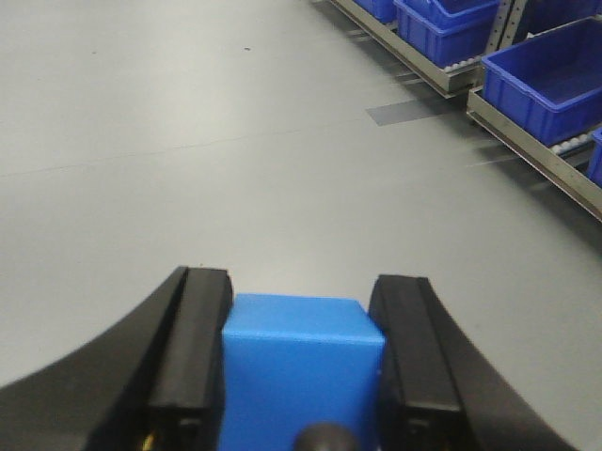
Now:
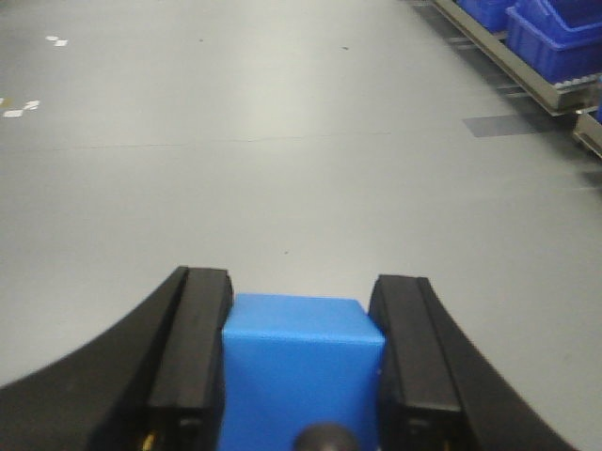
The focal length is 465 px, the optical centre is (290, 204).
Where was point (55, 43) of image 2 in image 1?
out of view
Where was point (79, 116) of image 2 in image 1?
out of view
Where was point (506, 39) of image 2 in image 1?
[397, 29]
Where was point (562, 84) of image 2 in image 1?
[450, 67]
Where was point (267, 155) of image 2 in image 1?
[178, 164]
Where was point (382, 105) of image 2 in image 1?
[289, 103]
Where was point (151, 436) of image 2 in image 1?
on the gripper
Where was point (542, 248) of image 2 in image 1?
[448, 223]
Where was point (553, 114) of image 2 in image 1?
[446, 96]
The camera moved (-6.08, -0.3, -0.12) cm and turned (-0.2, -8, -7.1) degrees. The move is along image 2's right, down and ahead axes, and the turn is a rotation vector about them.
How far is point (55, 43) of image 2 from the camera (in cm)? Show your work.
Match in image 1: out of view, so can't triangulate
Depth ≈ 229.9 cm
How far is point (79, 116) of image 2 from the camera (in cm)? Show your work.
Match in image 1: out of view, so can't triangulate
Depth ≈ 184.8 cm
